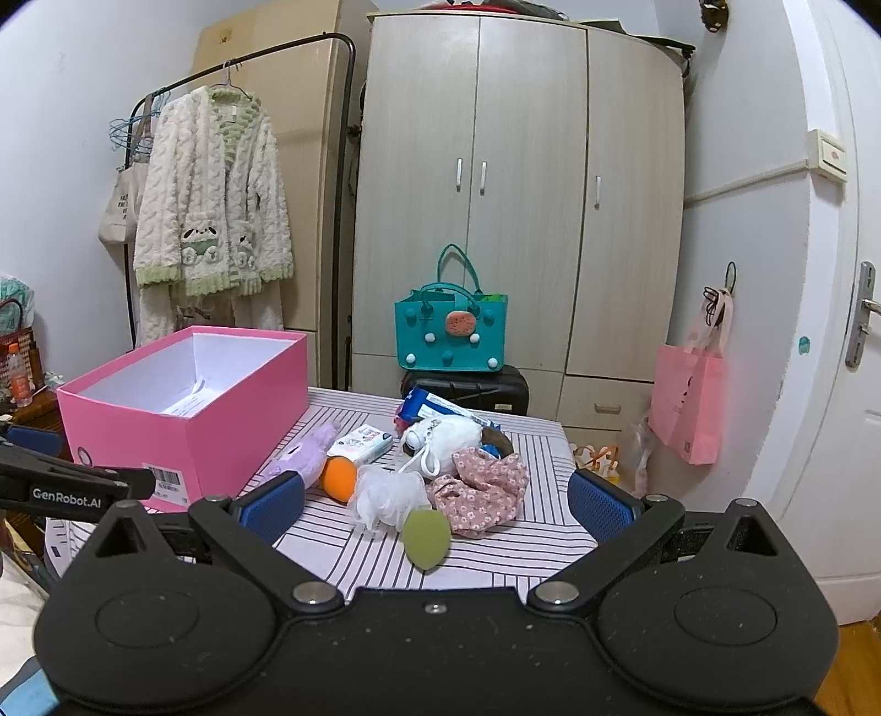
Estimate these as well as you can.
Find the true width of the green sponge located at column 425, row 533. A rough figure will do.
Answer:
roughly 0.04m
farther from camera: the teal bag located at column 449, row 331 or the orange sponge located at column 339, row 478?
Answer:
the teal bag
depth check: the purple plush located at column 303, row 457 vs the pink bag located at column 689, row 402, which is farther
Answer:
the pink bag
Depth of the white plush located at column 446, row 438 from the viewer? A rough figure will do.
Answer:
roughly 0.41m
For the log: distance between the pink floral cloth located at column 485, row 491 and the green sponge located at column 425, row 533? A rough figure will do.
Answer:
roughly 0.07m
